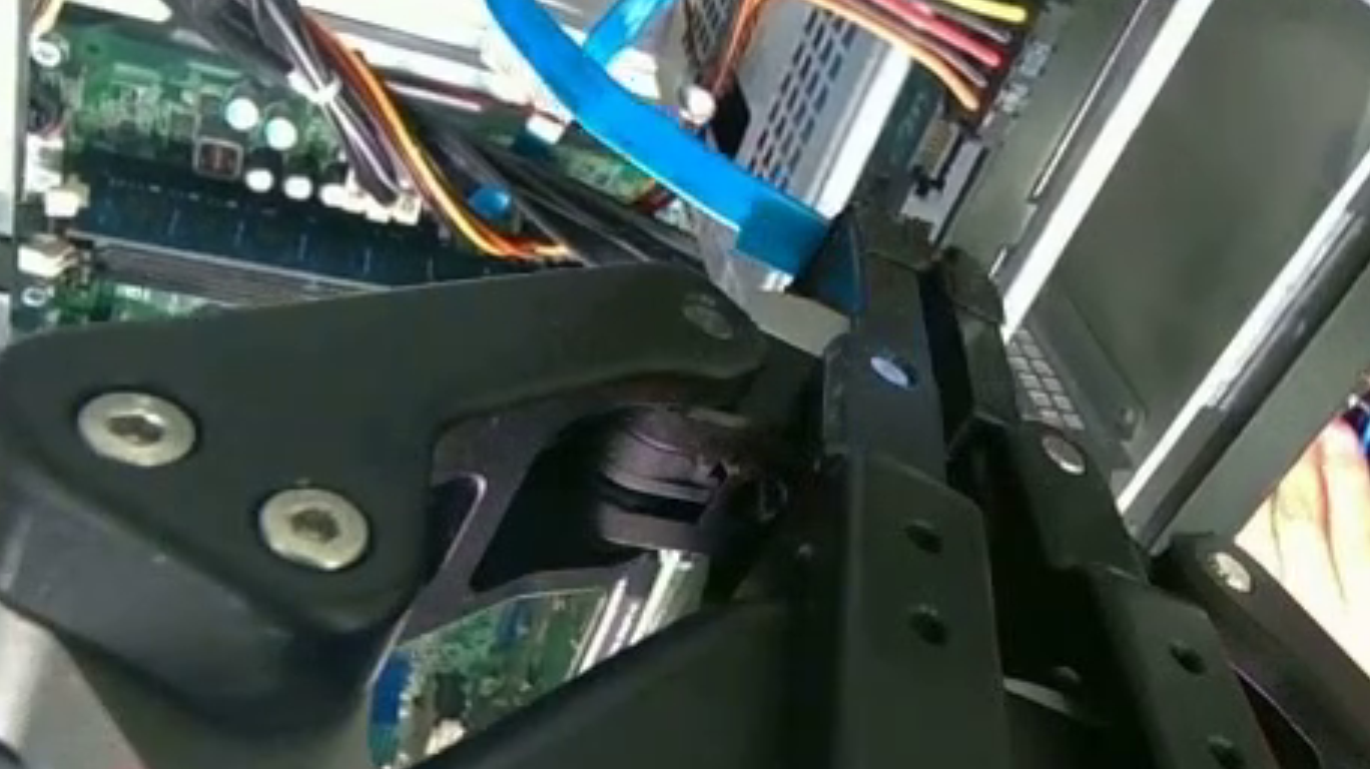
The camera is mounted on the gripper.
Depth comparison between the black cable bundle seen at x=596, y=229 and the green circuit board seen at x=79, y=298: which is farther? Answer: The green circuit board is further.
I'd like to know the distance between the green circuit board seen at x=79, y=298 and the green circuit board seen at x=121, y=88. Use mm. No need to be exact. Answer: Estimated: 67mm.
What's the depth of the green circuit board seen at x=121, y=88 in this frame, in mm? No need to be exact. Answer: It's 292mm away.
